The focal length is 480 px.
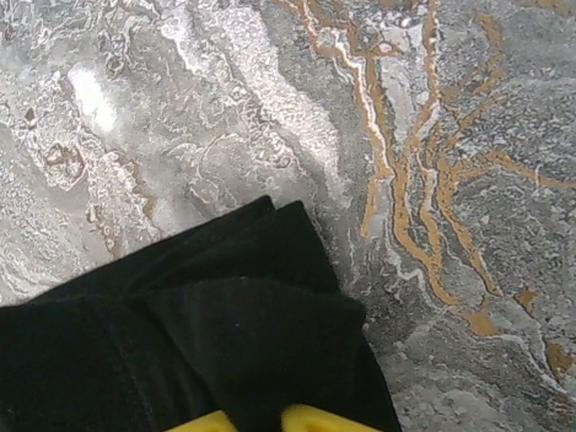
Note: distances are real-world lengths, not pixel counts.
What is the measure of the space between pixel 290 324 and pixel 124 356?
39 millimetres

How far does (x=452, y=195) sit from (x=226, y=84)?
0.071m

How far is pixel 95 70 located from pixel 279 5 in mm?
71

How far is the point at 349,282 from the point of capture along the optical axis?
0.116 meters

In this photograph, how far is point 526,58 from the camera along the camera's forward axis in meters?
0.106

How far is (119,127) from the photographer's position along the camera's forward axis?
15.6cm

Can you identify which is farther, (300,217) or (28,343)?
(300,217)

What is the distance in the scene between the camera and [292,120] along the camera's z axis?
0.421 ft

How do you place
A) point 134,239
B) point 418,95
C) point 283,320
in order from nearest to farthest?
1. point 283,320
2. point 418,95
3. point 134,239

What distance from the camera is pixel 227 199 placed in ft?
0.440

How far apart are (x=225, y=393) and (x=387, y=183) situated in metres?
0.061

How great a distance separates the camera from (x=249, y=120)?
13.4 cm

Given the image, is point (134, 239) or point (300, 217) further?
point (134, 239)

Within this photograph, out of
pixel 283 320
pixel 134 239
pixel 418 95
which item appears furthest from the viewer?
pixel 134 239

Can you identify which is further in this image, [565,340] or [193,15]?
[193,15]

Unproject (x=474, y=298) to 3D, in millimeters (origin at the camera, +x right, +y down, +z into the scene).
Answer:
(40, 18, 104)

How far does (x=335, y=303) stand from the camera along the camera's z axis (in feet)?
0.320

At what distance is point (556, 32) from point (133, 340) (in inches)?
4.35

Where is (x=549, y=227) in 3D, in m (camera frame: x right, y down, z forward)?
(0.052, 0.002, 0.099)

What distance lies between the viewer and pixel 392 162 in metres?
0.115

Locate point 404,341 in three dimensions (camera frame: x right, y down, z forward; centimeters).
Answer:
(2.6, 2.9, 10.8)

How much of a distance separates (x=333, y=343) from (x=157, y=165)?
3.24 inches

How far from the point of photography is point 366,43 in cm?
12.2
